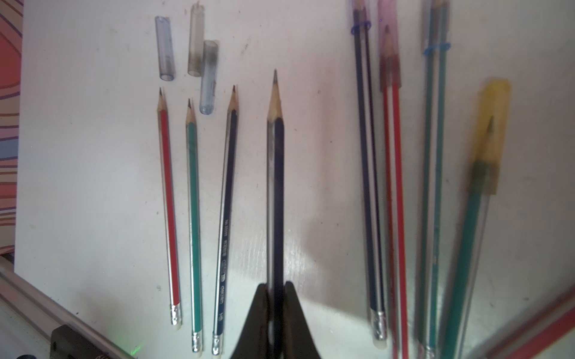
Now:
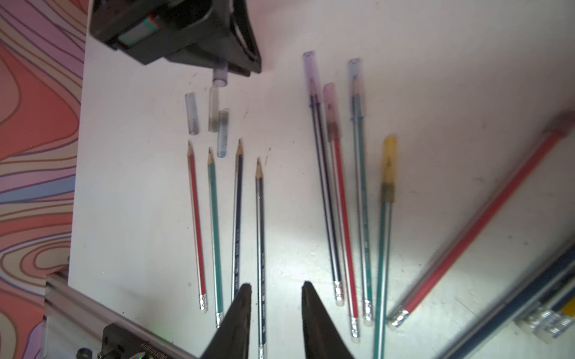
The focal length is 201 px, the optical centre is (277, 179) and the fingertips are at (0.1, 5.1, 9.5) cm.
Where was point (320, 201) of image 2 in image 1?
[359, 185]
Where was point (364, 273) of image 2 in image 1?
[428, 305]
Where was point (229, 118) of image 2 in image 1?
[220, 56]
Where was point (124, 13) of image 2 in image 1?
out of view
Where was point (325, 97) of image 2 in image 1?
[381, 13]
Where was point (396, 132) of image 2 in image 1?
[503, 76]
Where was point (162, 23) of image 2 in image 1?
out of view
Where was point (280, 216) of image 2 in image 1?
[291, 204]
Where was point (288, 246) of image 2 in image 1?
[300, 250]
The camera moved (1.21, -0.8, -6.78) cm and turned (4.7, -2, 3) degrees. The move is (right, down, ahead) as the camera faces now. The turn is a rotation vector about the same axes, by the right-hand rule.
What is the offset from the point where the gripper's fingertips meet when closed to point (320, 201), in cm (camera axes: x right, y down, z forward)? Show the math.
Match in image 1: (359, 185)
Lens distortion: small
Corrected for the turn = (359, 185) rotated by (-4.7, 2, -3) degrees = (368, 197)
Shift in x = 368 - 320 = 48 px
Pixels from centre = 368 - 277 = 91 px
Depth = (focal length * move right - pixels from centre * move ahead) / shift = (201 * 1.21 - 91 * (-6.78)) / 48 = (243.21 - (-616.98)) / 48 = 860.19 / 48 = 17.9 cm
Right of the camera: about 3.8 cm
Down from the camera: about 1.8 cm
From the fingertips = (right, down, depth) - fingertips = (3.8, 1.8, 17.9) - (0.1, 5.1, 9.5) = (3.7, -3.3, 8.4) cm
Between the fingers? no
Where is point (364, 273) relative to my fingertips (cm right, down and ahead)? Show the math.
Match in image 1: (428, 305)
Lens distortion: small
Corrected for the turn = (428, 305) rotated by (-4.7, 2, -3) degrees = (456, 324)
Shift in x = 456 - 364 = 92 px
Pixels from centre = 456 - 277 = 179 px
Depth = (focal length * move right - pixels from centre * move ahead) / shift = (201 * 1.21 - 179 * (-6.78)) / 92 = (243.21 - (-1213.62)) / 92 = 1456.83 / 92 = 15.8 cm
Right of the camera: about 6.8 cm
Down from the camera: about 6.9 cm
From the fingertips = (right, down, depth) - fingertips = (6.8, 6.9, 15.8) - (0.1, 5.1, 9.5) = (6.7, 1.8, 6.3) cm
Between the fingers? no
